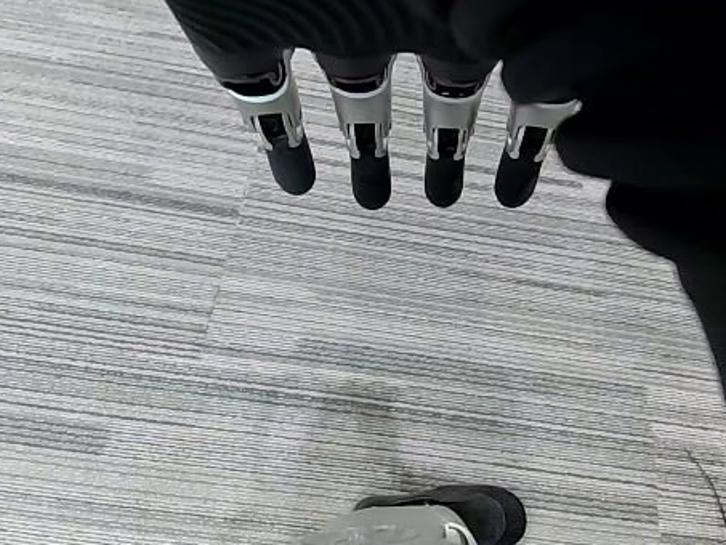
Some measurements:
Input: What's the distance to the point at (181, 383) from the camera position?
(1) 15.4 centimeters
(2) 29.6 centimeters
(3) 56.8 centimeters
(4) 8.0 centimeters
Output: (3) 56.8 centimeters
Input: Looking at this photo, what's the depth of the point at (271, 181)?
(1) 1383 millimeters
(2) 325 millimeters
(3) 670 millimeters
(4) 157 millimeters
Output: (3) 670 millimeters
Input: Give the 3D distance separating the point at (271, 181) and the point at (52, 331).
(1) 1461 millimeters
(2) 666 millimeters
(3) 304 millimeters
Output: (3) 304 millimeters
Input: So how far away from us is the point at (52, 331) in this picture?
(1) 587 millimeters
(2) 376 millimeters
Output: (1) 587 millimeters
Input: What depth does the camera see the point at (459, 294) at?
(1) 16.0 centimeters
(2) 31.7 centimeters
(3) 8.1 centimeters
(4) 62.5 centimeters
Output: (4) 62.5 centimeters
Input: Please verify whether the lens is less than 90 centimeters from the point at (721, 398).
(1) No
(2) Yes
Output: (2) Yes
